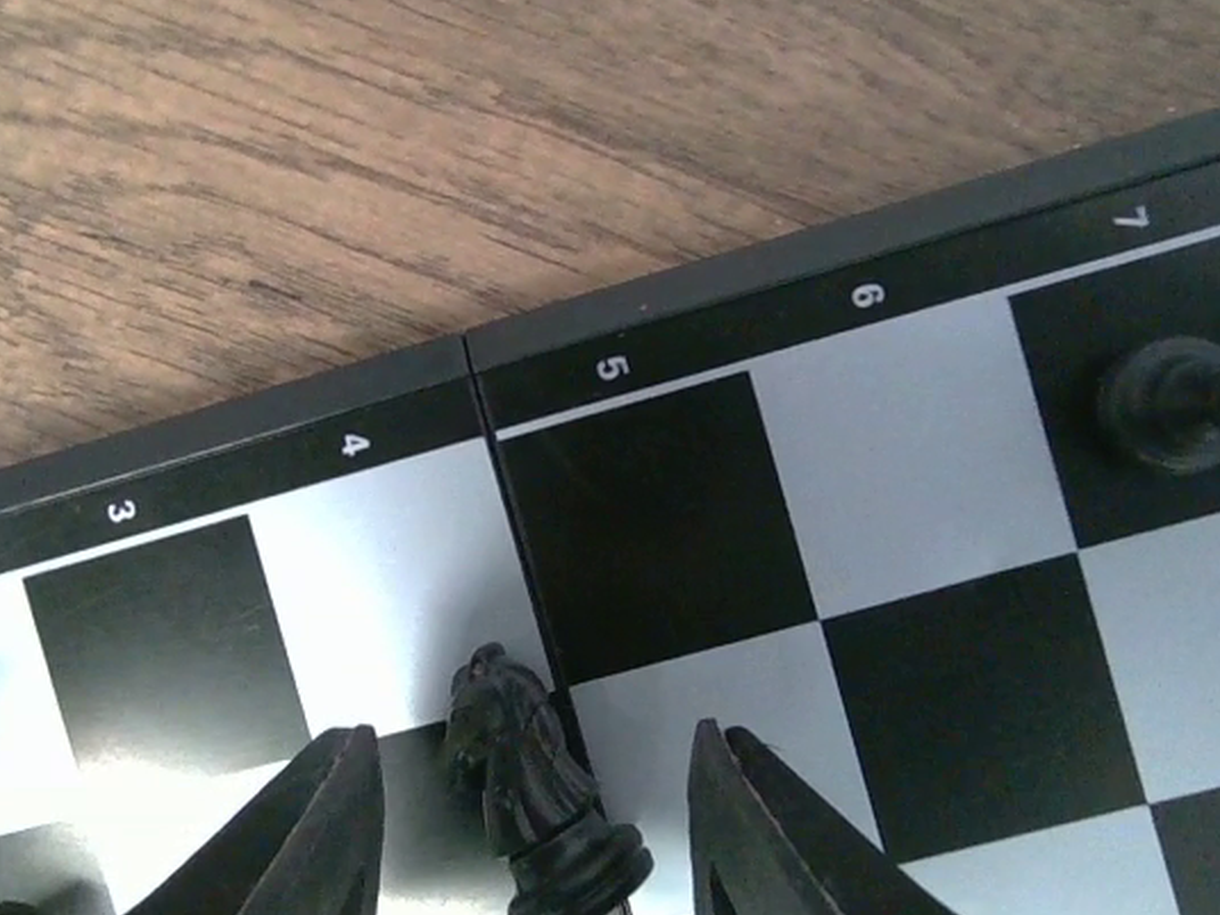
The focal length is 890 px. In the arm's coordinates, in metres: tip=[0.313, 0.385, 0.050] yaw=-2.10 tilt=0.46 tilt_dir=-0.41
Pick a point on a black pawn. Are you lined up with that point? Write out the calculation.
Black pawn: at (1161, 404)
Where the gripper would land: (537, 762)
Error right in the image ≈ 0.070 m
Error up in the image ≈ 0.040 m
Image right, in the arm's axes = (cos(yaw), sin(yaw)) = (cos(-2.10), sin(-2.10)) = (-0.505, -0.863)
Image up, in the arm's axes = (-sin(yaw), cos(yaw)) = (0.863, -0.505)
Move = error right × image right + error up × image up = 0.070 × (-0.505, -0.863) + 0.040 × (0.863, -0.505) = (-0.001, -0.081) m
Goal = tip + move = (0.313, 0.385) + (-0.001, -0.081) = (0.312, 0.304) m
Length of the move = √((-0.001)² + (-0.081)²) = 0.081 m
Lined up (within 0.02 m)? 0.081 ≥ 0.02, so no
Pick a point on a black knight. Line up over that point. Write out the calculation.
Black knight: at (536, 790)
Where the gripper would land: (537, 762)
Error right in the image ≈ 0.000 m
Error up in the image ≈ -0.004 m
Image right, in the arm's axes = (cos(yaw), sin(yaw)) = (cos(-2.10), sin(-2.10)) = (-0.505, -0.863)
Image up, in the arm's axes = (-sin(yaw), cos(yaw)) = (0.863, -0.505)
Move = error right × image right + error up × image up = 0.000 × (-0.505, -0.863) + (-0.004) × (0.863, -0.505) = (-0.003, 0.002) m
Goal = tip + move = (0.313, 0.385) + (-0.003, 0.002) = (0.310, 0.387) m
Length of the move = √((-0.003)² + 0.002²) = 0.004 m
Lined up to begin with (within 0.02 m)? 0.004 < 0.02, so yes
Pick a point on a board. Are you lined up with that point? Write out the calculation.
Board: at (661, 517)
Where the gripper would land: (537, 762)
Error right in the image ≈ 0.014 m
Error up in the image ≈ 0.027 m
Image right, in the arm's axes = (cos(yaw), sin(yaw)) = (cos(-2.10), sin(-2.10)) = (-0.505, -0.863)
Image up, in the arm's axes = (-sin(yaw), cos(yaw)) = (0.863, -0.505)
Move = error right × image right + error up × image up = 0.014 × (-0.505, -0.863) + 0.027 × (0.863, -0.505) = (0.016, -0.026) m
Goal = tip + move = (0.313, 0.385) + (0.016, -0.026) = (0.329, 0.359) m
Length of the move = √(0.016² + (-0.026)²) = 0.031 m
Lined up (within 0.02 m)? 0.031 ≥ 0.02, so no
